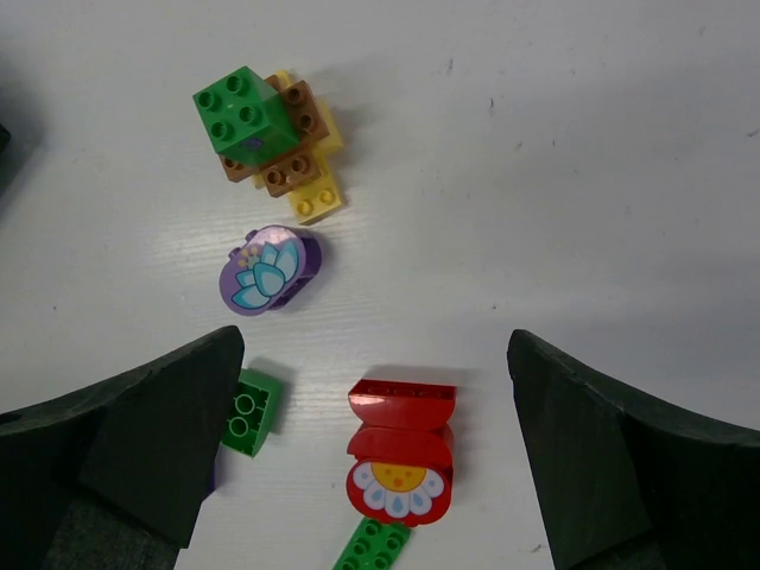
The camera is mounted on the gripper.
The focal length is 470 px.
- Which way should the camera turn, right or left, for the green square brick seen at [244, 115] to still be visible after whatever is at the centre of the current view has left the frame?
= left
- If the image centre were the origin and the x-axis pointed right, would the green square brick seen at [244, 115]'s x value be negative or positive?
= negative
